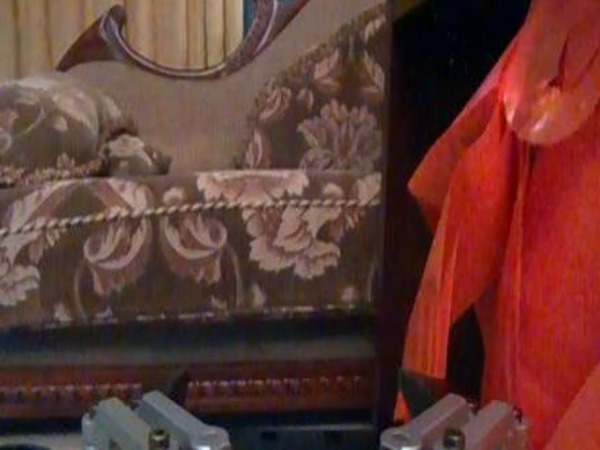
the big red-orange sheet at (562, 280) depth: 0.202 m
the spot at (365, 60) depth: 1.555 m
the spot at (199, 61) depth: 2.310 m
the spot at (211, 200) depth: 0.882 m
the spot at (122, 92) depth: 1.697 m
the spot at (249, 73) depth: 1.783 m
